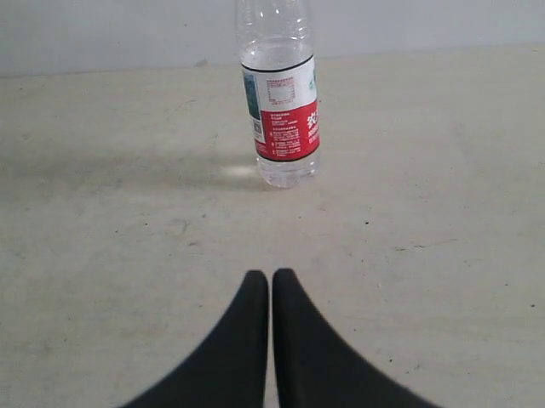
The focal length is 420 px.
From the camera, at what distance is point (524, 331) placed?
27.1cm

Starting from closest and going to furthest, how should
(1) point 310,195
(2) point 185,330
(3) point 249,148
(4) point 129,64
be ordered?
(2) point 185,330
(1) point 310,195
(3) point 249,148
(4) point 129,64

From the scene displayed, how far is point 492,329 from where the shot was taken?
0.274 metres

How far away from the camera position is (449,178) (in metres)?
0.396

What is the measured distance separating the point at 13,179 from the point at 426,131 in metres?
0.464

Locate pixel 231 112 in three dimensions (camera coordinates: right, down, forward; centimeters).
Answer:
(-5.2, -9.7, 55.3)

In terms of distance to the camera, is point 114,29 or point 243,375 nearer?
point 243,375

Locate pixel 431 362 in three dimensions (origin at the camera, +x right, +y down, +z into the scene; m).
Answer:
(0.099, 0.109, 0.262)

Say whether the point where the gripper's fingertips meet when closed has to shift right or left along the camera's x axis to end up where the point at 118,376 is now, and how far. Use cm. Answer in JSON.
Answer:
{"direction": "left", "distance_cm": 10.2}

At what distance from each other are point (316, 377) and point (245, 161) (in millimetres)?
399

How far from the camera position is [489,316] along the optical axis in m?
0.282

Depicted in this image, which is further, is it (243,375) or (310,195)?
(310,195)

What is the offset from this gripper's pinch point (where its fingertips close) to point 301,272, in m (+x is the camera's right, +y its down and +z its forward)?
(0.022, 0.034, 0.209)

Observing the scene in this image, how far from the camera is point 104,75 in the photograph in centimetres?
70.8

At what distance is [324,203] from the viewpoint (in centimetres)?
39.0

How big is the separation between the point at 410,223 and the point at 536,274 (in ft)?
0.312

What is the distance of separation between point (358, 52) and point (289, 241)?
0.399 meters

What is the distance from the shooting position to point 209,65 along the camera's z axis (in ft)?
2.267

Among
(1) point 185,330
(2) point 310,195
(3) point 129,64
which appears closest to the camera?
(1) point 185,330

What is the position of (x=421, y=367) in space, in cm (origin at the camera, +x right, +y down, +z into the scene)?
(9.2, 11.2, 26.0)

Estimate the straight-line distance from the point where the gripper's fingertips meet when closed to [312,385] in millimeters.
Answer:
55

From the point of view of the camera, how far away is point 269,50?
0.341 meters

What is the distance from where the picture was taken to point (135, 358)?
28.8 centimetres

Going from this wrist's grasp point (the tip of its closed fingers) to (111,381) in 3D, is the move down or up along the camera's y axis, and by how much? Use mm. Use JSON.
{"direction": "down", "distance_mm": 94}

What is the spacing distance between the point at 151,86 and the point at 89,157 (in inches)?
7.66

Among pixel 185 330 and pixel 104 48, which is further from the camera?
pixel 104 48

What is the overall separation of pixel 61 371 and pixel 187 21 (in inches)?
20.75
